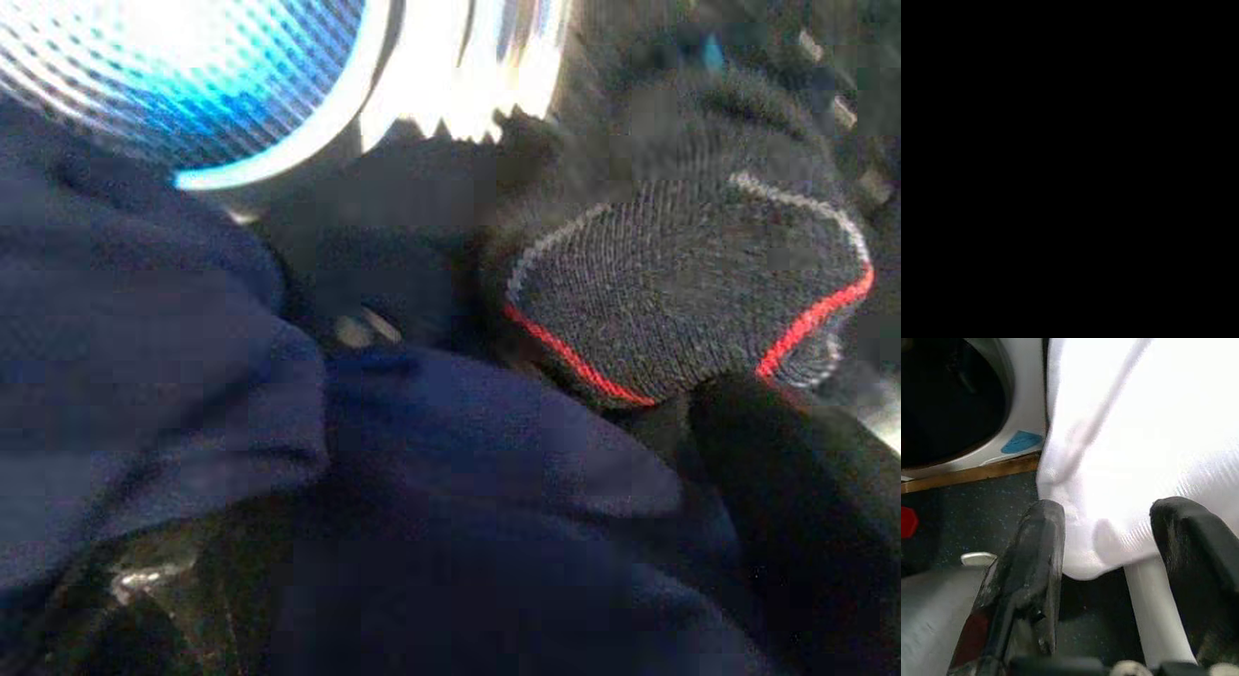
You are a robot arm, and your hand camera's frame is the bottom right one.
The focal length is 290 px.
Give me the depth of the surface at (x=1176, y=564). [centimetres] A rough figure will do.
The depth is 8 centimetres.
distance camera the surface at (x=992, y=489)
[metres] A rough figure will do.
Its depth is about 0.66 metres.
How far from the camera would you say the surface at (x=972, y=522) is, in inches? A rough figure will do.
The surface at (x=972, y=522) sits about 26 inches away.
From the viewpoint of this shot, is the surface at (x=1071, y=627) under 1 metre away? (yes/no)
Yes
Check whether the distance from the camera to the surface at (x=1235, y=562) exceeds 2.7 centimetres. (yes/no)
Yes
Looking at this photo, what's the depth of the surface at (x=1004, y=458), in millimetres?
The camera is 732 millimetres from the surface at (x=1004, y=458).
